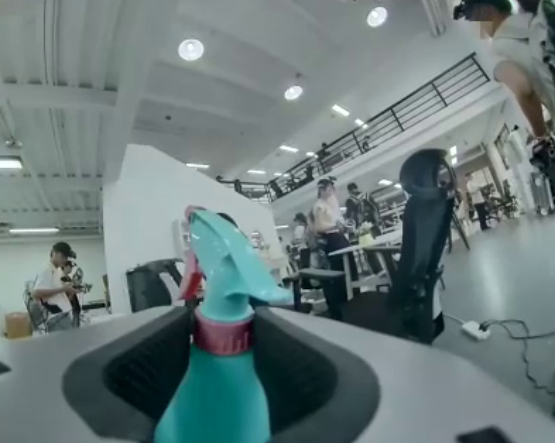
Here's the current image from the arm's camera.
Question: Now determine: the pink collar at pixel 223,333 or pixel 250,137, which is farther from the camera?
Answer: Pixel 250,137 is further.

Question: How far away does pixel 230,35 sit from the point where this was shot?
Answer: Estimated at 3.57 meters.

Question: From this vantage point, how far off is pixel 346,35?
Answer: About 4.36 meters.

